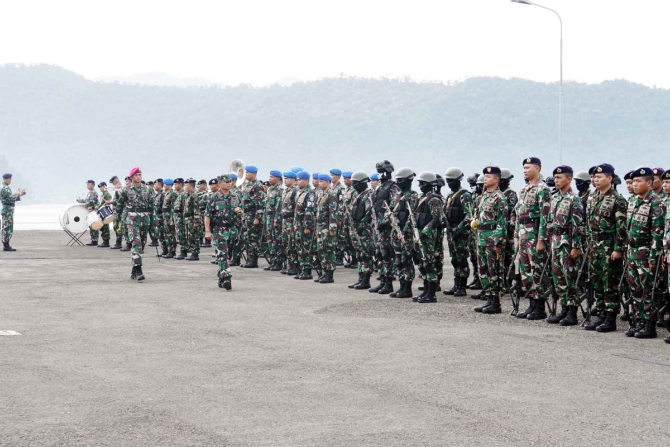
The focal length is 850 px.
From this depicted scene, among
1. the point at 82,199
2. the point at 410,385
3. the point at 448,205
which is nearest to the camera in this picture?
the point at 410,385

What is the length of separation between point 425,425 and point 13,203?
2278 cm

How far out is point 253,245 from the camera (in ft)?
67.5

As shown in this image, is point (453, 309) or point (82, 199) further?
point (82, 199)

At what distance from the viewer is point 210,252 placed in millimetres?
25375

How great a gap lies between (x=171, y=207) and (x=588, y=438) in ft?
62.4

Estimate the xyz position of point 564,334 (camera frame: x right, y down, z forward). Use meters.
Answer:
(2.81, 1.36, 10.46)

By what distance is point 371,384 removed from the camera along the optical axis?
7.74m

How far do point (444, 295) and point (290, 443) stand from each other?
9.18 m

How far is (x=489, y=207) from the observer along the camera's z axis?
1225 cm

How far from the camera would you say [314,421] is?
21.3 ft

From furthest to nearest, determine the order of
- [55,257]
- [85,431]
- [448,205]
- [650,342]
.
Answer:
[55,257] → [448,205] → [650,342] → [85,431]

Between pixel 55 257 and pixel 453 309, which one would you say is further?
pixel 55 257

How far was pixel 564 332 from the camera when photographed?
10.6 metres

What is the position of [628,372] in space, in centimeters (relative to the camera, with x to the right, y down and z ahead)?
(283, 143, 823)

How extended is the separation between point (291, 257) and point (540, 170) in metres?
7.64

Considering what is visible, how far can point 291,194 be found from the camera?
1830 cm

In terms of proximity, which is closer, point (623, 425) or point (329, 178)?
point (623, 425)

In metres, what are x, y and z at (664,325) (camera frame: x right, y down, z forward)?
(4.15, 1.28, 10.77)

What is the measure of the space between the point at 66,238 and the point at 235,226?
19276mm

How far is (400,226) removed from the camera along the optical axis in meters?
14.1

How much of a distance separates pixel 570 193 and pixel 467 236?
394cm

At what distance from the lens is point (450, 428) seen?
6301 mm
